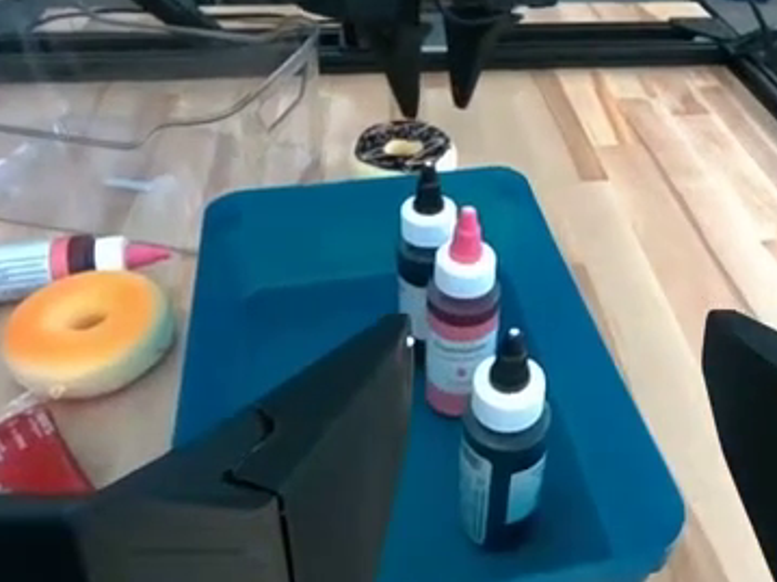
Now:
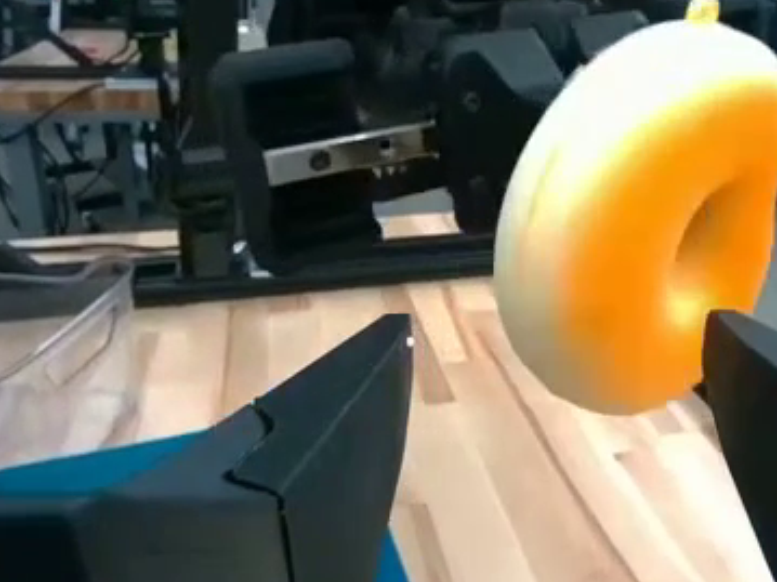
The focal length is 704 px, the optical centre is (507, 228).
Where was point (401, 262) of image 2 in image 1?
[548, 47]
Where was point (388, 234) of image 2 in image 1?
[527, 20]
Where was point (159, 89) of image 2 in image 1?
out of view
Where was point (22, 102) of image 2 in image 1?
out of view
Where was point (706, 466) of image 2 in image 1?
out of view
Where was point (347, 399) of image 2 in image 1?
on the gripper
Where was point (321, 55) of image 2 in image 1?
out of view
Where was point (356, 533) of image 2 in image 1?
on the gripper
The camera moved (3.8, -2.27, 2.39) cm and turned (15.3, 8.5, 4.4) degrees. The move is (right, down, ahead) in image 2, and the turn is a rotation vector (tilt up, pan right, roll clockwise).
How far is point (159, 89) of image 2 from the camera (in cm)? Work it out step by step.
Same point in image 1: out of view, so can't triangulate
Estimated depth ≈ 151.6 cm
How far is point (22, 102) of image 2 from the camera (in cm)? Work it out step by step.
Same point in image 1: out of view, so can't triangulate
Estimated depth ≈ 144.9 cm
